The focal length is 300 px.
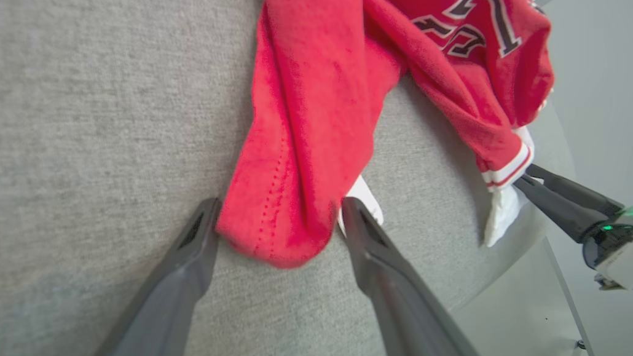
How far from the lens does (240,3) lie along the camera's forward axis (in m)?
0.124

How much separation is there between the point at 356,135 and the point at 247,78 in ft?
0.160

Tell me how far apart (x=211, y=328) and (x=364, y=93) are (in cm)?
9.8

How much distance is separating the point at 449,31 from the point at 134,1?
163 mm

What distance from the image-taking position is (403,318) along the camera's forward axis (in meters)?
0.065

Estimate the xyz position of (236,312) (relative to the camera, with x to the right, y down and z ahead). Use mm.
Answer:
(-27, 45, 96)

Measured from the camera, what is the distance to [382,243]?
0.087 m

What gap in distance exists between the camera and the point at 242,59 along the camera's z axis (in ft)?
0.387

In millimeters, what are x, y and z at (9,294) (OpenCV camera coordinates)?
(-72, 27, 60)

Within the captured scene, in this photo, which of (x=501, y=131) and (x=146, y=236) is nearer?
(x=146, y=236)

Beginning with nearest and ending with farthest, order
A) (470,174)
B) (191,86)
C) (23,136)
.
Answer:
(23,136) → (191,86) → (470,174)

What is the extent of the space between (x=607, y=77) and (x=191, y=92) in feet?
3.883

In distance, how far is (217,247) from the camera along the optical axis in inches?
3.80

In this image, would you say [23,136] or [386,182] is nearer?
[23,136]

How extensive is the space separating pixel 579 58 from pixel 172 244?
122.8cm

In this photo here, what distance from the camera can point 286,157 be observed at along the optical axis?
0.100 meters

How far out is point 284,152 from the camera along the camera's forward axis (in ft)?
0.327

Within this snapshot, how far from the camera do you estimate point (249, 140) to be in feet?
0.315

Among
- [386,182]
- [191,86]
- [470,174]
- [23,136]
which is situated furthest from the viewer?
[470,174]

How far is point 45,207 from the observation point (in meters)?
0.068

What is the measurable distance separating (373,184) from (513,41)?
0.127 metres

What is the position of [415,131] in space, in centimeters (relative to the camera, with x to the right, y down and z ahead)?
(6.2, -2.9, 19.7)
